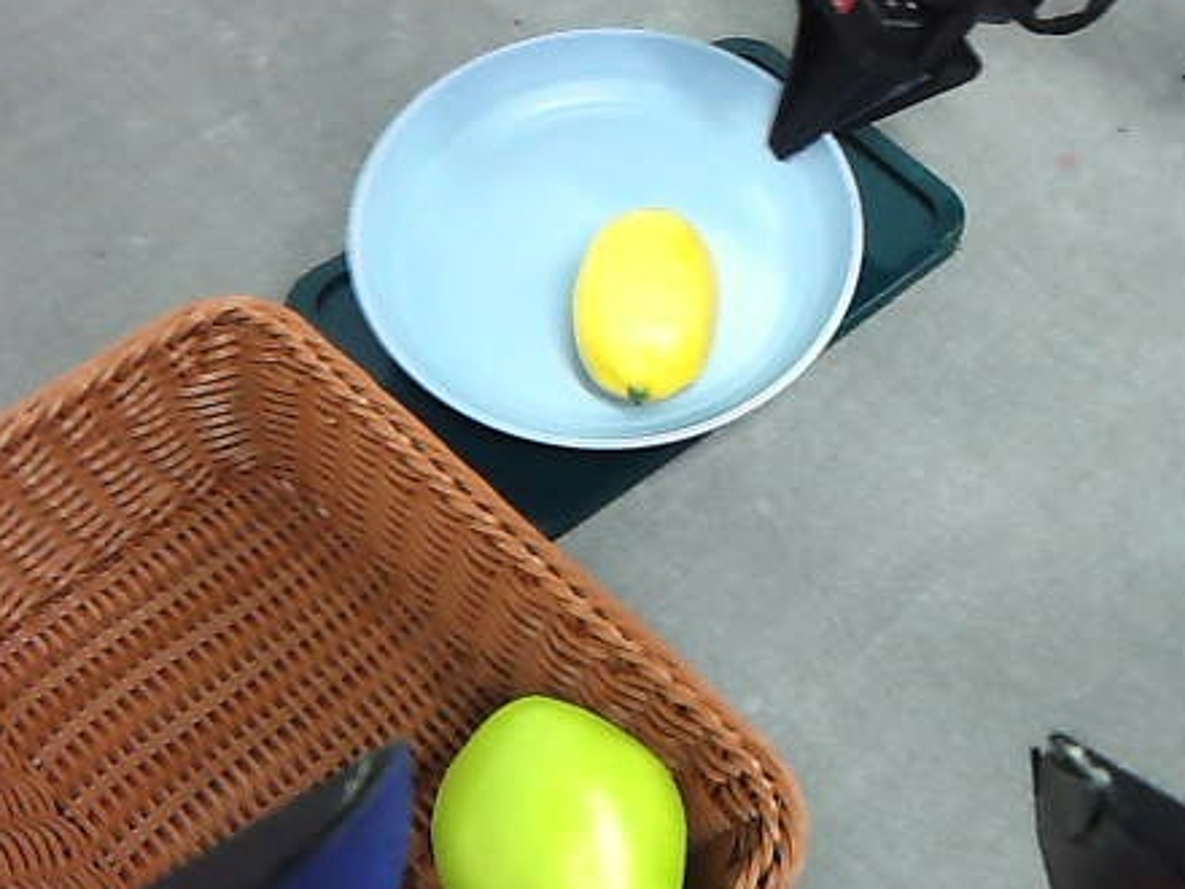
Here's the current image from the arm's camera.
### I'd like to know the width of the lemon at x=645, y=300.
a) 55 millimetres
b) 27 millimetres
c) 113 millimetres
d) 13 millimetres
a) 55 millimetres

### In this image, is the plate at x=556, y=133 narrower than 290 millimetres?
a) No
b) Yes
b) Yes

### Tell me how long the lemon at x=645, y=300 is, end to end.
a) 154 millimetres
b) 81 millimetres
b) 81 millimetres

### Out of the plate at x=556, y=133 and the lemon at x=645, y=300, which is closer in?
a) the plate
b) the lemon
b) the lemon

